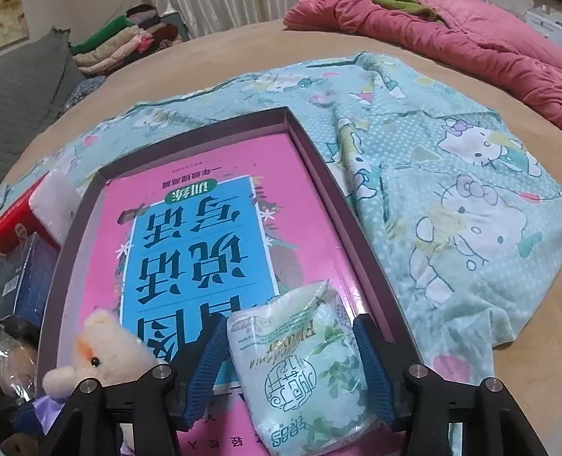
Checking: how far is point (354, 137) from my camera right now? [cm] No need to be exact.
21 cm
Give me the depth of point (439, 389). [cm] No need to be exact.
6 cm
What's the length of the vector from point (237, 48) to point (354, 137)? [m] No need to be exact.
0.72 m
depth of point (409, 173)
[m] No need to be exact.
0.20 m
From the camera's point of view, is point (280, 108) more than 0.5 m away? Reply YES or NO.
NO
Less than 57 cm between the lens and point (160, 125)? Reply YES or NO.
YES
